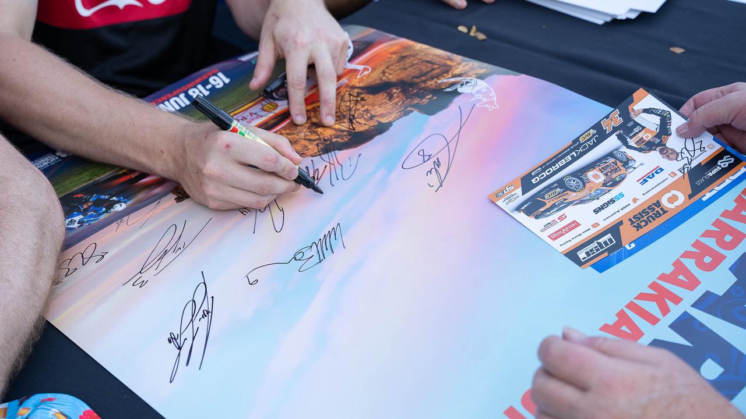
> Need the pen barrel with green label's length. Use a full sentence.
Physically, the pen barrel with green label is about 13.2 centimetres in length.
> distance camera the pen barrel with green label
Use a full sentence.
The depth at the pen barrel with green label is 56.5 centimetres.
